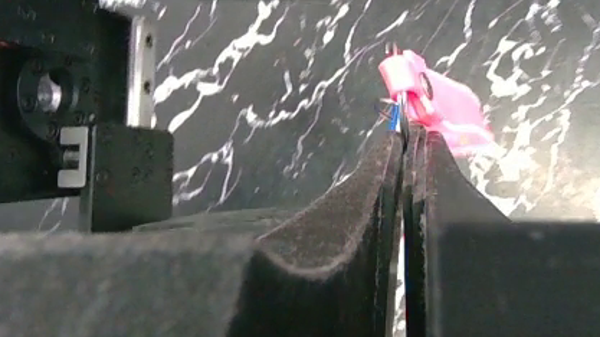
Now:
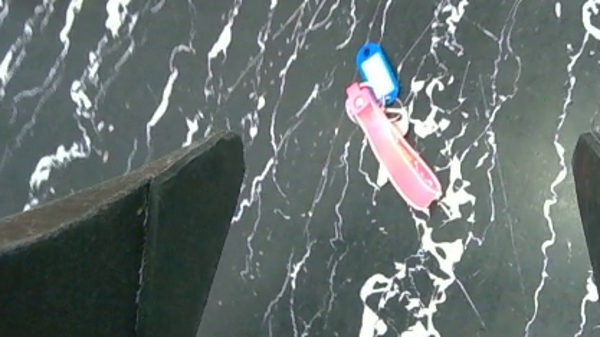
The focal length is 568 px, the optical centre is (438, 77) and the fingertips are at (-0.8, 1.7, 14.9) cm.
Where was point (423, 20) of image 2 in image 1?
out of view
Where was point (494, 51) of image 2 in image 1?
[588, 37]
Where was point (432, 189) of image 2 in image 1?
[494, 143]
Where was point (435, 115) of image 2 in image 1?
[516, 79]
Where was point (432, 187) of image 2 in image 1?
[494, 142]
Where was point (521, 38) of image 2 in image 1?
out of view
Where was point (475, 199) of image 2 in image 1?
[535, 168]
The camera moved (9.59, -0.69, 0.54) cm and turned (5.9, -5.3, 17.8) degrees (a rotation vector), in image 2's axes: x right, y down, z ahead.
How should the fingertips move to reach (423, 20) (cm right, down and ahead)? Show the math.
Match in image 1: out of view, so can't triangulate
Estimated depth: about 40.5 cm
Right of the camera = (x - centre x) * depth / focal length = (423 - 438) * 40.5 / 568 = -1.1 cm
Down from the camera = (y - centre y) * depth / focal length = (20 - 77) * 40.5 / 568 = -4.1 cm
From the fingertips = (right, down, depth) - fingertips = (-1.1, -4.1, 40.5) - (-0.8, 1.7, 14.9) = (-0.3, -5.8, 25.6) cm
Would the fingertips close on that exact spot? no
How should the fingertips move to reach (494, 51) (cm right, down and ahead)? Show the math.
Match in image 1: (588, 37)
Lens distortion: small
Without the rotation = (588, 37) rotated by (-5.9, 5.3, -17.8) degrees = (633, 41)
Shift in x = 633 - 494 = 139 px
Pixels from centre = 633 - 438 = 195 px
Depth = (focal length * move right - pixels from centre * move ahead) / shift = (568 * 9.59 - 195 * 0.54) / 139 = (5447.12 - 105.3) / 139 = 5341.82 / 139 = 38.4 cm
Right of the camera = (x - centre x) * depth / focal length = (494 - 438) * 38.4 / 568 = 3.8 cm
Down from the camera = (y - centre y) * depth / focal length = (51 - 77) * 38.4 / 568 = -1.8 cm
From the fingertips = (right, down, depth) - fingertips = (3.8, -1.8, 38.4) - (-0.8, 1.7, 14.9) = (4.6, -3.5, 23.5) cm
Would the fingertips close on that exact spot? no
